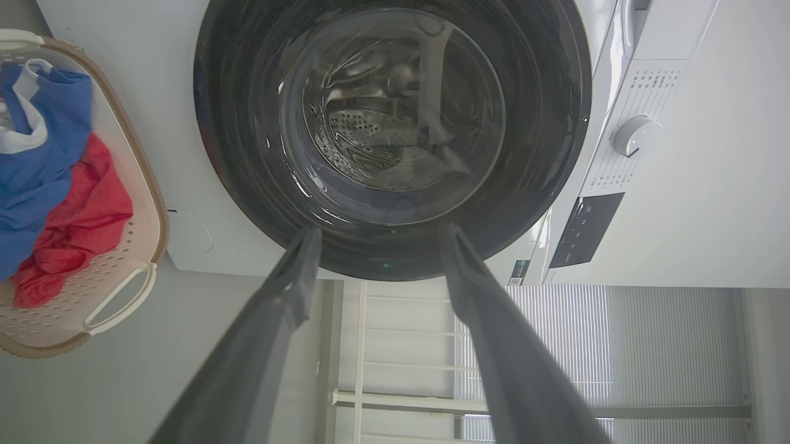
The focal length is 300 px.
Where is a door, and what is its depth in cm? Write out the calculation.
Pixel: (247, 154)
Opposite edges: (203, 140), (584, 140)
Size in the image = 584 - 203 = 381 px
Real size ≈ 49.7 cm
Depth = focal length * real size / size in the image = 300 * 49.7 / 381 = 39.1 cm
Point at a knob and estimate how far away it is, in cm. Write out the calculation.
Pixel: (636, 135)
Opposite edges: (622, 154), (647, 117)
Size in the image = sqrt((647 - 622)^2 + (154 - 117)^2) = 45 px
Real size ≈ 5.6 cm
Depth = focal length * real size / size in the image = 300 * 5.6 / 45 = 37.3 cm
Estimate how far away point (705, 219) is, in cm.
53.8
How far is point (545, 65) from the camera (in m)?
0.339
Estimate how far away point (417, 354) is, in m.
2.028
